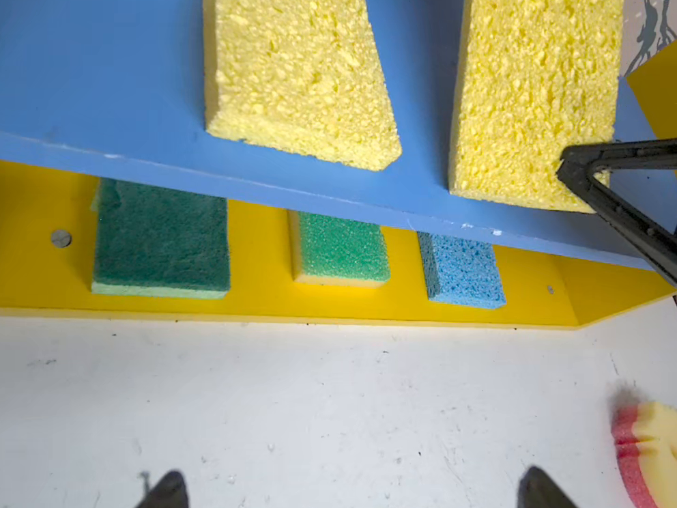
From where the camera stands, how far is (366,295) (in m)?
0.34

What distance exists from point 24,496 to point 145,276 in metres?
0.10

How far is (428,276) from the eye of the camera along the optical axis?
0.37m

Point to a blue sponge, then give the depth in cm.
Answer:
(461,267), 38.4 cm

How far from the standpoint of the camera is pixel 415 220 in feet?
0.67

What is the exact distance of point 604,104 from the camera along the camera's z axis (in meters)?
0.21

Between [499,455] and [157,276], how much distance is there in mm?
284

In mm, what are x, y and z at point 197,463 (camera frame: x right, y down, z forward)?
(-74, 103, 253)

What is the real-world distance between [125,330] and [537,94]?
0.792 ft

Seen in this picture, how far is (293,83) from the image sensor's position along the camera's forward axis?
6.60 inches

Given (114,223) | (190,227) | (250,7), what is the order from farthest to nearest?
(190,227), (114,223), (250,7)

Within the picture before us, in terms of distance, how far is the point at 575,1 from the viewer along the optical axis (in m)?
0.21

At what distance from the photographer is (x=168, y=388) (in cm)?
25.9

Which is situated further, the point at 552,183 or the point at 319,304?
the point at 319,304

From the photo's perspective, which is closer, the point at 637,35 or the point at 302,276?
the point at 302,276

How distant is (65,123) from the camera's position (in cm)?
13.5

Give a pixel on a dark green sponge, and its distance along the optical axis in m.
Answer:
(161, 237), 0.256 m

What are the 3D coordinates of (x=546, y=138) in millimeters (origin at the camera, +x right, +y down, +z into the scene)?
(98, -51, 211)

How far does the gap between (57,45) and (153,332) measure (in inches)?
6.32
